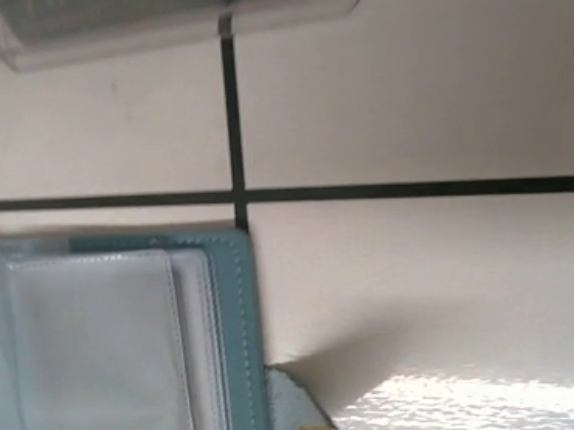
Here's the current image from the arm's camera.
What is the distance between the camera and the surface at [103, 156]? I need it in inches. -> 7.0 inches.
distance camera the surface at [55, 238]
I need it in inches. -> It's roughly 7.3 inches from the lens.
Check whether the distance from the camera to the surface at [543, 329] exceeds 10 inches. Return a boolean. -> False
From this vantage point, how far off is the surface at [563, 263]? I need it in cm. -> Maybe 15.0 centimetres.
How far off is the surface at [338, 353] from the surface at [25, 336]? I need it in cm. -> My estimate is 9.7 centimetres.
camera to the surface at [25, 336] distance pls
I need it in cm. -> The camera is 18.4 centimetres from the surface at [25, 336].
